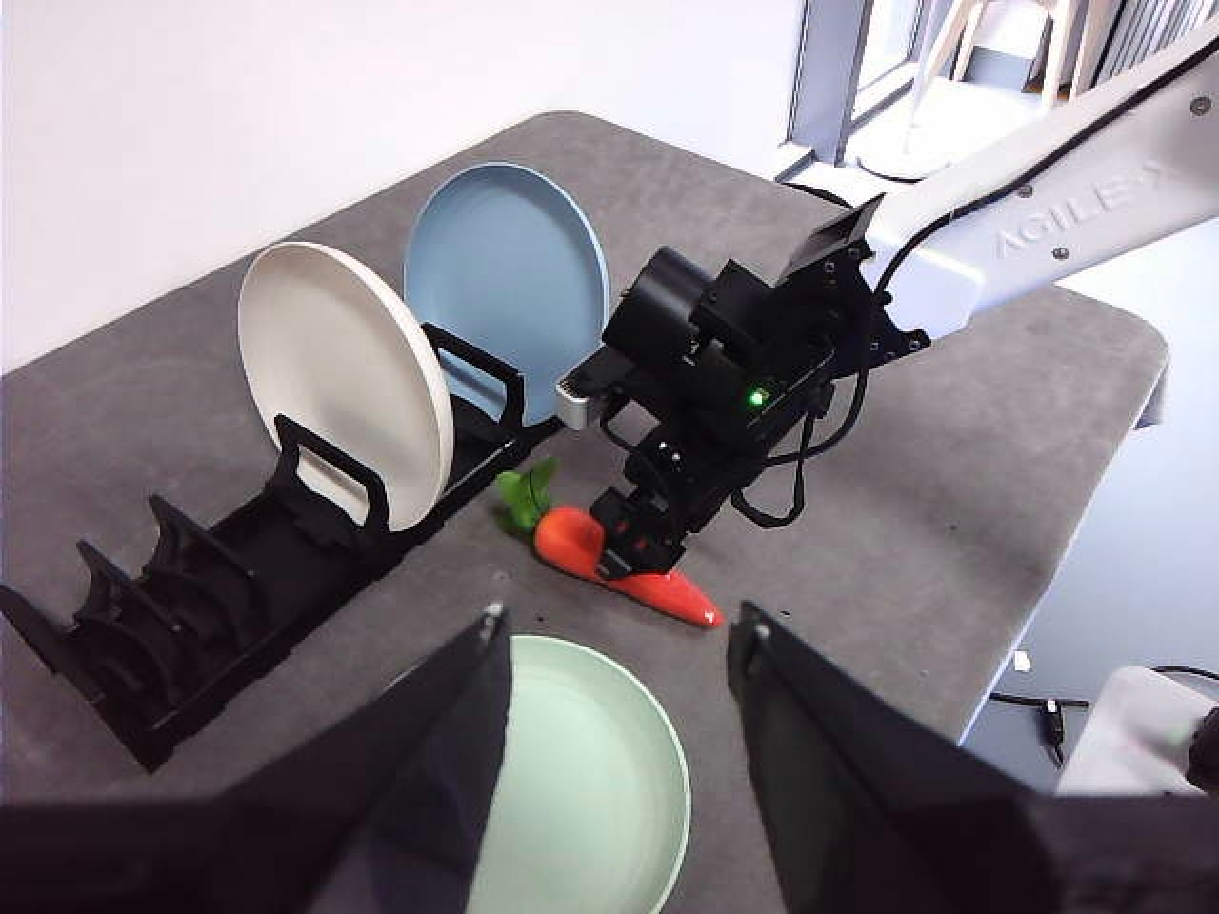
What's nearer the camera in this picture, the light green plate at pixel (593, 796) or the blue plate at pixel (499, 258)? The light green plate.
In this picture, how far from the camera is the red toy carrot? About 590 mm.
